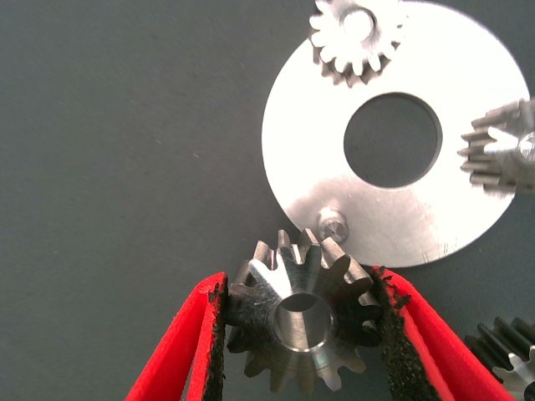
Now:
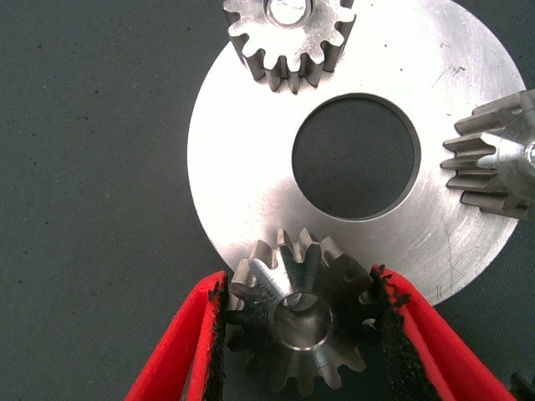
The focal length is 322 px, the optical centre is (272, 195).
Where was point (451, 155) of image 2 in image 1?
[466, 145]
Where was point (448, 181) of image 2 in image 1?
[462, 164]
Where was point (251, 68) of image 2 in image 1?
[322, 68]
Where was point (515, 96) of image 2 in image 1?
[515, 104]
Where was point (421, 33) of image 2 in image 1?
[453, 48]
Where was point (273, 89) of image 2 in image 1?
[334, 83]
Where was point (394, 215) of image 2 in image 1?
[416, 187]
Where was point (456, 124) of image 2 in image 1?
[472, 122]
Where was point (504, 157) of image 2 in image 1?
[503, 147]
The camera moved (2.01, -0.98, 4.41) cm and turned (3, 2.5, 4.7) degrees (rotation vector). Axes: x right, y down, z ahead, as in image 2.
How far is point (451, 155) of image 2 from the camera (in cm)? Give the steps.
Same point in image 1: (466, 145)
Lens distortion: small
With the camera's turn undone = (466, 145) rotated by (-3, -2.5, -4.7) degrees = (442, 149)
Parallax in x = 442 - 451 = -9 px, too small to triangulate
Depth ≈ 12.4 cm
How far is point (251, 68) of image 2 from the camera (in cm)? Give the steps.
Same point in image 1: (322, 68)
Lens distortion: small
With the camera's turn undone = (322, 68) rotated by (-3, -2.5, -4.7) degrees = (297, 85)
Parallax in x = 297 - 251 = 46 px
Pixels from centre = 297 - 272 = 25 px
Depth = (focal length × move right - pixels from centre × move ahead) / parallax = (322 × 2.01 - 25 × 4.41) / 46 = (647.22 - 110.25) / 46 = 536.97 / 46 = 11.7 cm
